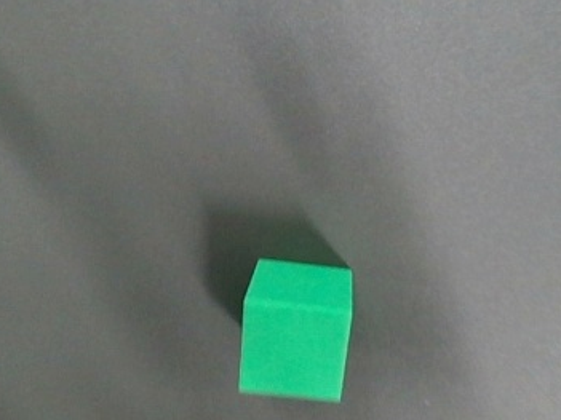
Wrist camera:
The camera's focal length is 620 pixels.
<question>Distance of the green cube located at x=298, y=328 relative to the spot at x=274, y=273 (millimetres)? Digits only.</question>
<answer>25</answer>
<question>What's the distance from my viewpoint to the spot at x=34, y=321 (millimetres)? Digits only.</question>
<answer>243</answer>
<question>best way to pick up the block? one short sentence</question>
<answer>Grip it squarely on two opposite side faces and lift straight up.</answer>
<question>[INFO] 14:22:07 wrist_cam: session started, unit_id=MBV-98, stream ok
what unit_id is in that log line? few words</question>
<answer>unit_id is MBV-98</answer>
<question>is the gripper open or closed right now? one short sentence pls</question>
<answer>I can't tell, since no gripper fingers are visible in the photo.</answer>
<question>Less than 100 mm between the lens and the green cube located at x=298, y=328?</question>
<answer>No</answer>
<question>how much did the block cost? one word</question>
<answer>Unknown</answer>
